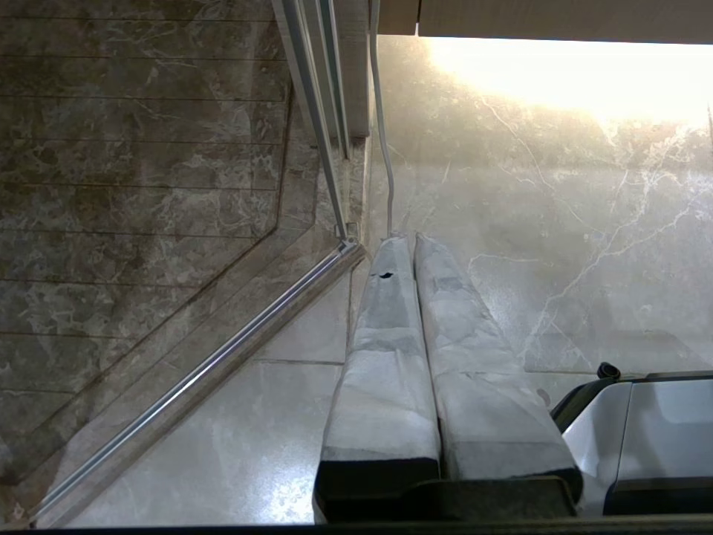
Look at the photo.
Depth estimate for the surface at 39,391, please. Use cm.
Approx. 69.4 cm.
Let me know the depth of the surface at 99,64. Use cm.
Approx. 85.1 cm.
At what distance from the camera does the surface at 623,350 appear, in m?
Approx. 0.698 m.
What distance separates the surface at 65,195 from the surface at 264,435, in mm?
Approx. 488 mm.
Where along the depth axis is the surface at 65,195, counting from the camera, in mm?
Approx. 774 mm.
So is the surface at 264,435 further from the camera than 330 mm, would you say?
Yes.
